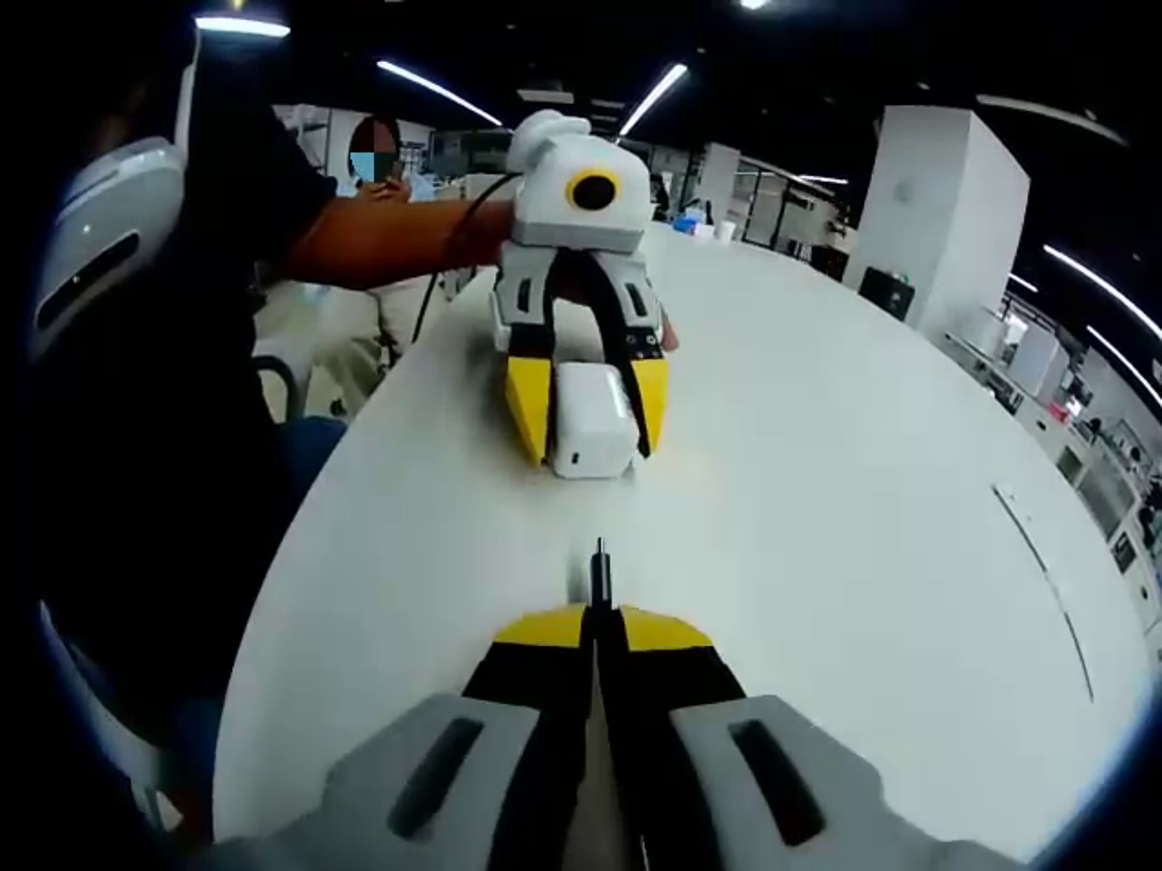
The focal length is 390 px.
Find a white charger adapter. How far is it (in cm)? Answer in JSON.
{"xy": [594, 416], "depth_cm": 16.9}
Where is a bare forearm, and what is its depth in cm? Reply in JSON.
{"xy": [360, 245], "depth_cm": 25.4}
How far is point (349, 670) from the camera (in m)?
0.095
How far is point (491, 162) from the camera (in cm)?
451.3
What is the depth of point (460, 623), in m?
0.121
